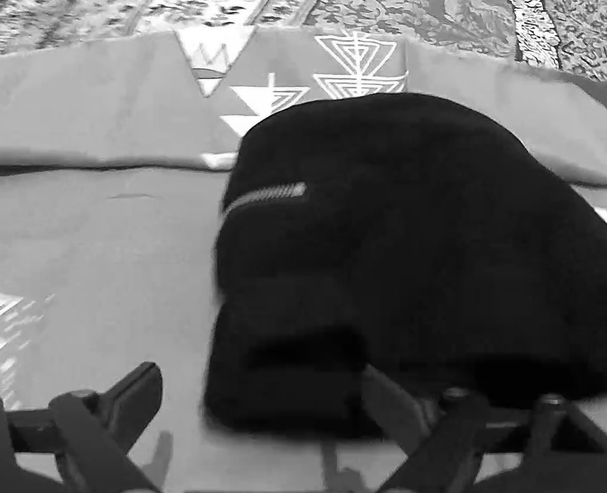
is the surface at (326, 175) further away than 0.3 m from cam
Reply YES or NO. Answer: NO
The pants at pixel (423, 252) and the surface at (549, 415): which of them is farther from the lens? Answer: the pants at pixel (423, 252)
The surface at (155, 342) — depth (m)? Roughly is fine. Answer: 0.24 m
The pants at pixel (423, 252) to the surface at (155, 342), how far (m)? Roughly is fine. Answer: 0.15 m
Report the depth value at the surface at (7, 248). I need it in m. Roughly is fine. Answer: 0.28 m
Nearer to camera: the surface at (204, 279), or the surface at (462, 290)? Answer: the surface at (462, 290)
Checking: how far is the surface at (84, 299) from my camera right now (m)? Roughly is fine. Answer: 0.26 m
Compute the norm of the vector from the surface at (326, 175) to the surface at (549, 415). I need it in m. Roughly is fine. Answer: 0.17 m
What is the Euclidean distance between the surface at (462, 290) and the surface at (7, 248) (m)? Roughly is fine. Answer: 0.31 m
